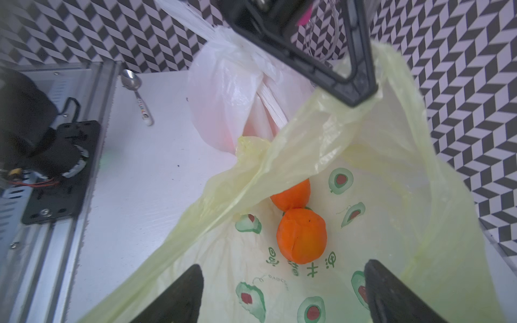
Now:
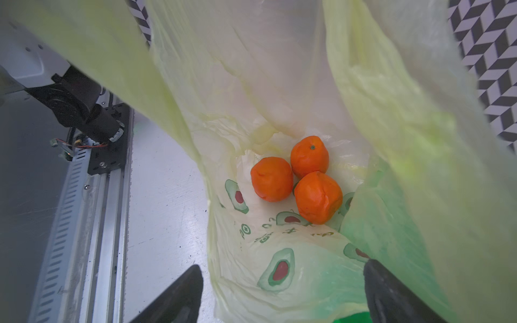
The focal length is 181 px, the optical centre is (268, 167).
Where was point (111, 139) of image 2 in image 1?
[65, 174]
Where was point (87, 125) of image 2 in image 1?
[30, 159]
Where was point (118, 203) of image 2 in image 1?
[59, 276]
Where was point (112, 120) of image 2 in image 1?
[70, 149]
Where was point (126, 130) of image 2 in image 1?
[90, 162]
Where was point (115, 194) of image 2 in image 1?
[56, 259]
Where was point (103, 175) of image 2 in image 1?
[45, 226]
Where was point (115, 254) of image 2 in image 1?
out of view
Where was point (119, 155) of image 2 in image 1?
[72, 199]
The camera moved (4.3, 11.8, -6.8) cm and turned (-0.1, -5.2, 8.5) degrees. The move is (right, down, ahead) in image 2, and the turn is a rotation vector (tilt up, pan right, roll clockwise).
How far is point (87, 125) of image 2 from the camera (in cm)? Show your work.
Match in image 1: (30, 159)
Lens distortion: small
Corrected for the turn = (30, 159) rotated by (0.1, 5.2, -8.5) degrees = (71, 190)
Parallax in y = 190 − 125 = 65 px
Pixels from centre = 190 − 167 = 23 px
Depth = (focal length × move down − pixels from centre × move ahead) / parallax = (181 × 11.8 − 23 × (-6.8)) / 65 = (2135.8 − (-156.4)) / 65 = 2292.2 / 65 = 35.3 cm
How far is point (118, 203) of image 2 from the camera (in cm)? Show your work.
Match in image 1: (59, 276)
Lens distortion: small, but non-square pixels can throw off triangulation
Depth ≈ 35.2 cm
